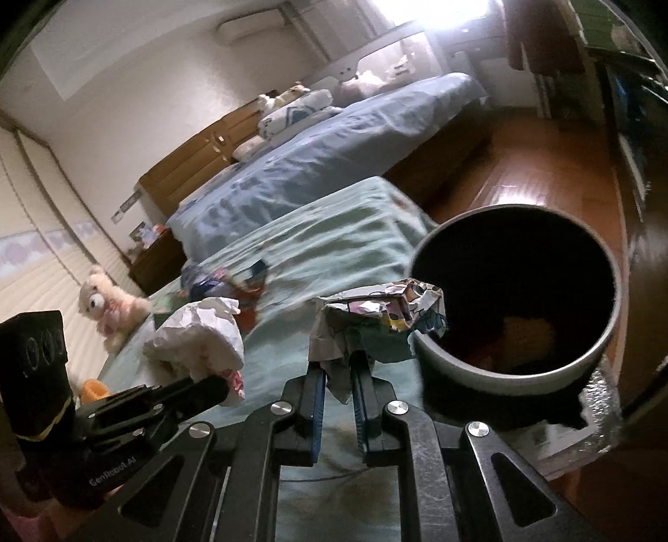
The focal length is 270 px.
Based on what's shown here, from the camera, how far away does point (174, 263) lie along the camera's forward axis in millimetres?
2018

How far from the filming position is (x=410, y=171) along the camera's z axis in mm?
969

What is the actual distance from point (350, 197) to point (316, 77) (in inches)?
93.59

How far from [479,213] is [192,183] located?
252.3cm

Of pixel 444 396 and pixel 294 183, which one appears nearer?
pixel 444 396

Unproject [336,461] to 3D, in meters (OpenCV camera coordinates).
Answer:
(0.001, 0.111, 0.128)

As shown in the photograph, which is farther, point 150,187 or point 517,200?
point 150,187

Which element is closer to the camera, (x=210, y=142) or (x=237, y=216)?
(x=237, y=216)

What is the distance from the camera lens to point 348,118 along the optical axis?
86.0cm

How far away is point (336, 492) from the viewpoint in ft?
0.367

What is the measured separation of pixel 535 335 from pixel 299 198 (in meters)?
0.627

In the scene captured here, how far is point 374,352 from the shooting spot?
4.35 inches

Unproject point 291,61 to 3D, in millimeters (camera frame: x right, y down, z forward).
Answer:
(-504, -2556, 2469)

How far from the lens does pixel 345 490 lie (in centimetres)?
11.1

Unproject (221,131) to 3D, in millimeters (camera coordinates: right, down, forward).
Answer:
(-1104, -1398, 2227)

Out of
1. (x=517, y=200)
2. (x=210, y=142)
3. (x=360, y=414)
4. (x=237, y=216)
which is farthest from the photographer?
(x=210, y=142)

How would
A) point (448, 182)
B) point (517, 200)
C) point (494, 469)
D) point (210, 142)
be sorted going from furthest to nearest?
point (210, 142) > point (448, 182) > point (517, 200) > point (494, 469)

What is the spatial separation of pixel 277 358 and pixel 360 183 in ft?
1.010

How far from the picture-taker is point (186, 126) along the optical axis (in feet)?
6.746

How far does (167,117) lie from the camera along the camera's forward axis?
1916 mm

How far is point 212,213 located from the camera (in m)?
0.677

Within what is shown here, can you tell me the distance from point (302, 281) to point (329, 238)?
0.066 metres

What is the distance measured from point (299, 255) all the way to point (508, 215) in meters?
0.253
